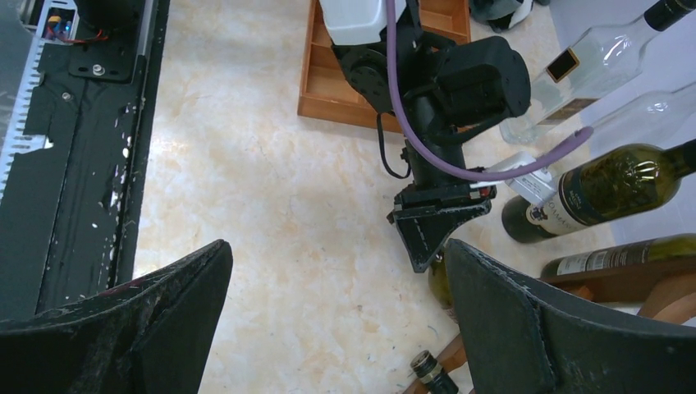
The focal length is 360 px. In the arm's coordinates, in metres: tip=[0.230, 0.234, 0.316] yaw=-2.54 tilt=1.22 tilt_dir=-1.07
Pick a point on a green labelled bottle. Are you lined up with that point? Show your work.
Green labelled bottle: pixel (656, 250)
Where the gripper would land, going straight down: (276, 297)
Gap right in the image ≈ 0.376 m
Gap up in the image ≈ 0.042 m
Image right, in the arm's axes = (cos(yaw), sin(yaw)) = (cos(-2.54), sin(-2.54)) = (-0.824, -0.566)
Image up, in the arm's axes = (-sin(yaw), cos(yaw)) = (0.566, -0.824)
Move = gap right × image right + gap up × image up = 0.376 × (-0.824, -0.566) + 0.042 × (0.566, -0.824) = (-0.286, -0.247) m
New position = tip + move = (0.230, 0.234) + (-0.286, -0.247) = (-0.056, -0.013) m
Distance to move = √((-0.286)² + (-0.247)²) = 0.378 m
Lined up (within 0.02 m)? 0.378 ≥ 0.02, so no
